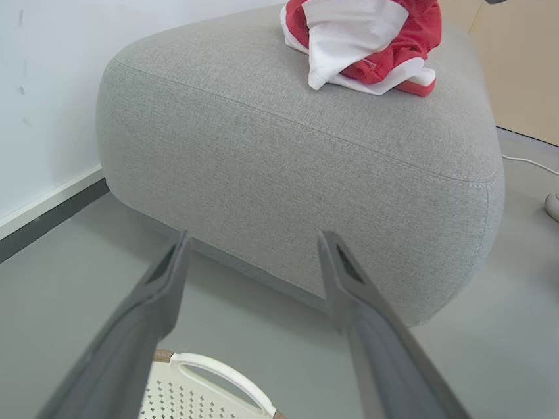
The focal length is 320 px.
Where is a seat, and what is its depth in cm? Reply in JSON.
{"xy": [291, 164], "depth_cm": 36.1}
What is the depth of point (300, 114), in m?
0.35
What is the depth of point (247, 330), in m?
0.51
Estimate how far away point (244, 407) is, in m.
0.32
